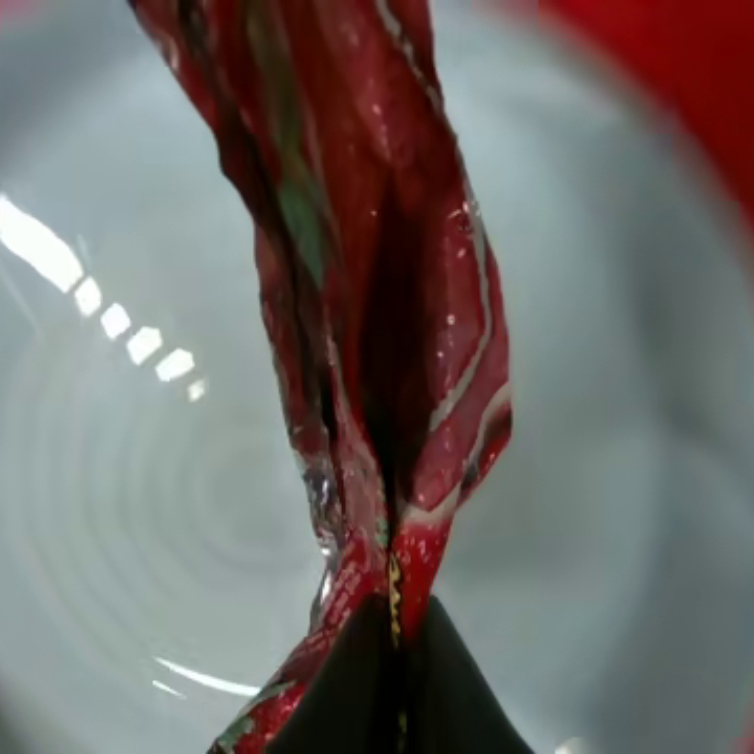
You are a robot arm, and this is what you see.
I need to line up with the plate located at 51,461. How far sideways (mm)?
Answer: 68 mm left
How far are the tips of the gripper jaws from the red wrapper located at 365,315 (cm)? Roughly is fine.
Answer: 4 cm
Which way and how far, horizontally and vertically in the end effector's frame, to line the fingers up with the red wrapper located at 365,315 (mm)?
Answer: 4 mm left / 41 mm up
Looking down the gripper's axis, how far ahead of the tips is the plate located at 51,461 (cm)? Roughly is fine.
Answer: 4 cm
